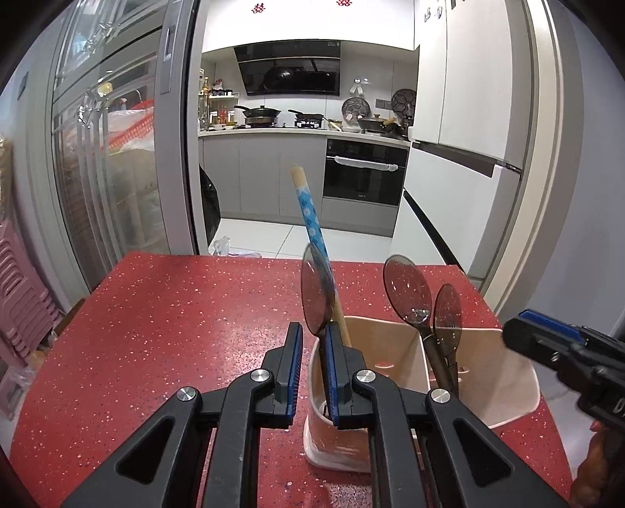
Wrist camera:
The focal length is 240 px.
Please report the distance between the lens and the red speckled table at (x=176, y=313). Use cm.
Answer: 31.3 cm
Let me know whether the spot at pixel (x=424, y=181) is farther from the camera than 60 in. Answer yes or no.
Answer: No
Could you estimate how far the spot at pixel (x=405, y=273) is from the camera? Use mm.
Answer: 158 mm
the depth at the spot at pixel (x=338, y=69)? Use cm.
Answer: 152.8 cm
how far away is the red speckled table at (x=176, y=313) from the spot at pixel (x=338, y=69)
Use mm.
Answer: 2163 mm
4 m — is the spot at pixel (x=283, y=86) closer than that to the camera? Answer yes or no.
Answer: Yes
